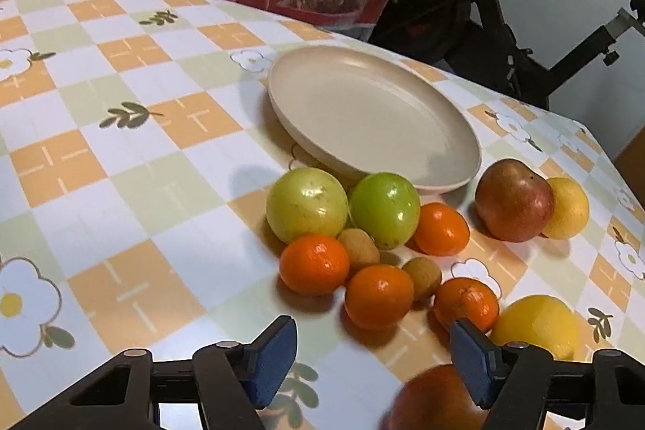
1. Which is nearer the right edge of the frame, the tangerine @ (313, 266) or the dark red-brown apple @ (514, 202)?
The dark red-brown apple
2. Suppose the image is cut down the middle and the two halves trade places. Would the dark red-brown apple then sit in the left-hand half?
Yes
